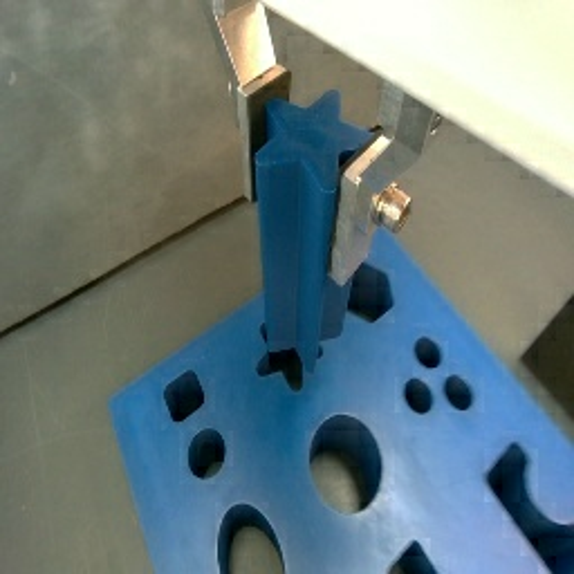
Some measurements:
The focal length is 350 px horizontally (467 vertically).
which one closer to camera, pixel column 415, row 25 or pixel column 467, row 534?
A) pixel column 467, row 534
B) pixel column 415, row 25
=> B) pixel column 415, row 25
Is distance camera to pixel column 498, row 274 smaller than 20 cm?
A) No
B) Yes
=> A) No
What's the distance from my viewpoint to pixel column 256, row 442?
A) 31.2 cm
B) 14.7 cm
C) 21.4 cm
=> C) 21.4 cm
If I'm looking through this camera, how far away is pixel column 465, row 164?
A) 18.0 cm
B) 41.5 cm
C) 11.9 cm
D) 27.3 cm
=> B) 41.5 cm
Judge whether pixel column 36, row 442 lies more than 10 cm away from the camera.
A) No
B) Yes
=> B) Yes
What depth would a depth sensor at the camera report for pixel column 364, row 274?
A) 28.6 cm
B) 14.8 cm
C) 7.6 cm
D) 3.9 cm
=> A) 28.6 cm
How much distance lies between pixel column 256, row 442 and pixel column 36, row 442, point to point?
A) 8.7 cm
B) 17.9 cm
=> B) 17.9 cm
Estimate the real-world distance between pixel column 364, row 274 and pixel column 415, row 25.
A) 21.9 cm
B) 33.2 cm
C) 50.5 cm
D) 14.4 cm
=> A) 21.9 cm
